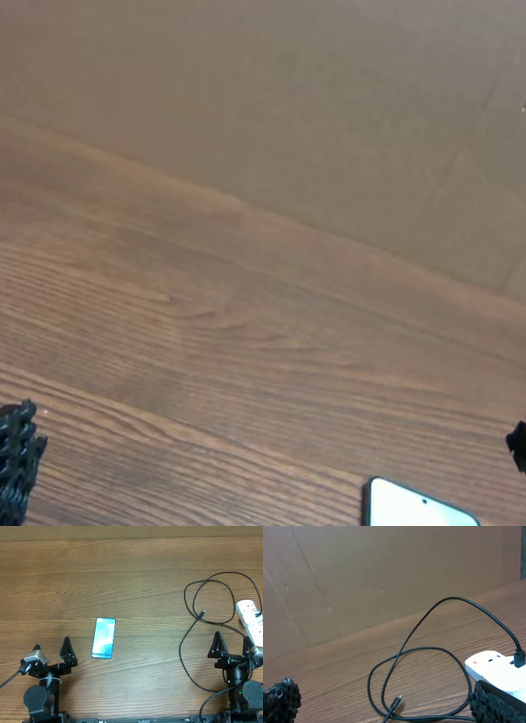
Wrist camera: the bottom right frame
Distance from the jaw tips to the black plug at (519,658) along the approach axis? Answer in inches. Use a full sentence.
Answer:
In the gripper's forward direction, the gap from the tips to the black plug at (519,658) measures 4.8 in.
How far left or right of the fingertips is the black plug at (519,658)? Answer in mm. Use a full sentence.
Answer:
The lateral shift required before the jaws line up with the black plug at (519,658) is 174 mm right.
